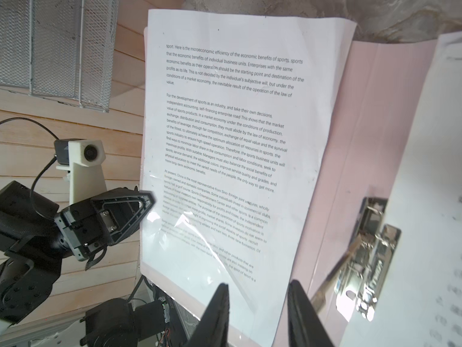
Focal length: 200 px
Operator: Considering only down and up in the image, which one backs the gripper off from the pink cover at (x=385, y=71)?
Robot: down
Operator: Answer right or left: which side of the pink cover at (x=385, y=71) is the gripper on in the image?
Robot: left
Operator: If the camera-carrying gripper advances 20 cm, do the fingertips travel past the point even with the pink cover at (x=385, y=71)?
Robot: yes
